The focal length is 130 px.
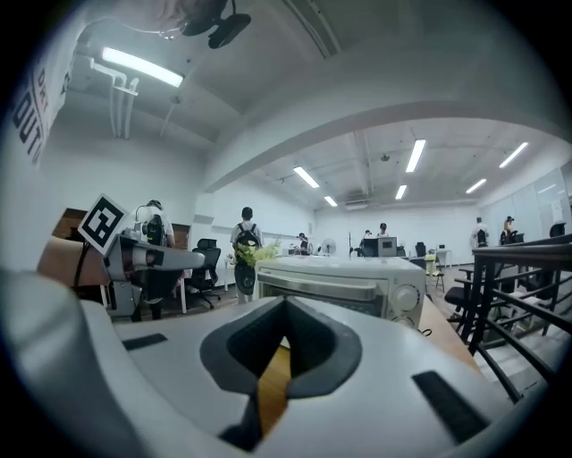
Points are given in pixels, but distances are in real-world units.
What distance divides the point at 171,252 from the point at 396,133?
166.01 inches

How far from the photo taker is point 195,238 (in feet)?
8.03

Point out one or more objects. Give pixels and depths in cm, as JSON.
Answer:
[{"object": "oven", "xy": [343, 282], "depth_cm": 26.1}]

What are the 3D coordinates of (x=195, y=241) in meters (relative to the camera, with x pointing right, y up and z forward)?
(-1.891, -0.237, 2.438)

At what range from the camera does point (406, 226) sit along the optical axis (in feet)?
15.21

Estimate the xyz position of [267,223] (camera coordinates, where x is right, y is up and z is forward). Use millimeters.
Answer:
(-654, 231, 4320)

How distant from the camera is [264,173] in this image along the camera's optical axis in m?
3.92

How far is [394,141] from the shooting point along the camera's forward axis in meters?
2.56

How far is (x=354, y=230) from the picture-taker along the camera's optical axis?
585.7cm

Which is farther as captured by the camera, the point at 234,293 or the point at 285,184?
the point at 285,184

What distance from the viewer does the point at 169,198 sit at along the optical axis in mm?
2114

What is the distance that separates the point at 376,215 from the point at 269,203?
4.67 metres

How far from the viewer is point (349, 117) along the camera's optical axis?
0.92 m

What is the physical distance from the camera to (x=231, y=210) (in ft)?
10.81

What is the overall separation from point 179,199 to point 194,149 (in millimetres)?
1226

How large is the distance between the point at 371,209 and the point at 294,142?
5.60 m

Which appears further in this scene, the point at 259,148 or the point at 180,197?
the point at 180,197
